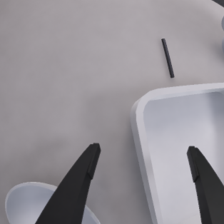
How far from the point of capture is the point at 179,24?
6.98 inches

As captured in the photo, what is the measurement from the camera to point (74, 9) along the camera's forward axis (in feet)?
0.584

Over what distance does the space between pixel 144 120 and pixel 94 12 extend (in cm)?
17.3

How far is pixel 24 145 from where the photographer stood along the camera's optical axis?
16.6cm

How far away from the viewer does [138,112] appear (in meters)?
0.126

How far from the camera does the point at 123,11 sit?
17.8 cm

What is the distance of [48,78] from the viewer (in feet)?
0.561

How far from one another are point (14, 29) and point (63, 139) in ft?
0.659

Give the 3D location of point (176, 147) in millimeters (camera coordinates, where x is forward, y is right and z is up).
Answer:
(163, 81, -45)

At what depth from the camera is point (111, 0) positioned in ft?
0.588

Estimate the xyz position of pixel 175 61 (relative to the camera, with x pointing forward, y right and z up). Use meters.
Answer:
(0.173, 0.083, 0.071)

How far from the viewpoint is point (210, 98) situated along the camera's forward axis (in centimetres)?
16.7

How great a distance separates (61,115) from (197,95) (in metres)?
0.178

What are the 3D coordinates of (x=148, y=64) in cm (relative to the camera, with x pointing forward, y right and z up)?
(17.2, 4.5, 6.2)

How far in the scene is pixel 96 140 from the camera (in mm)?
167
